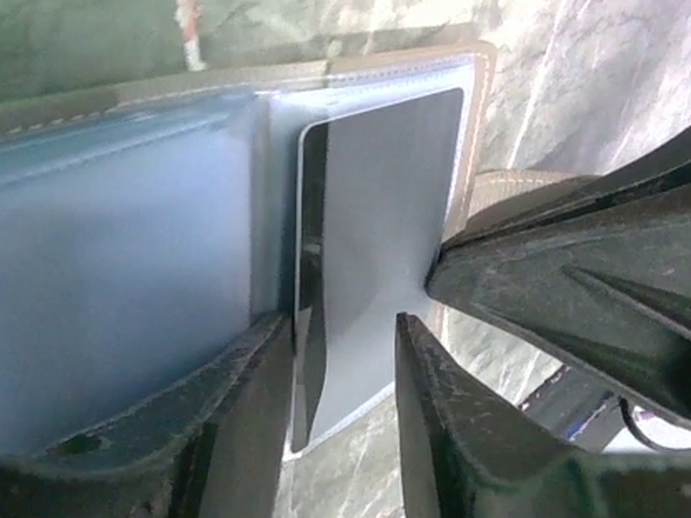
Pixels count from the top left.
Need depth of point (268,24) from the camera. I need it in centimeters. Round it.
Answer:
12 centimeters
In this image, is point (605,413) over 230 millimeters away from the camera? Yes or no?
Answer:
Yes
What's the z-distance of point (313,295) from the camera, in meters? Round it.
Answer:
0.15 meters
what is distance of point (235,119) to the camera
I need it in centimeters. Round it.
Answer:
12 centimeters
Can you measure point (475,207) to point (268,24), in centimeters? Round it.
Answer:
9 centimeters
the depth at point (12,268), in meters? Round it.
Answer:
0.09 meters
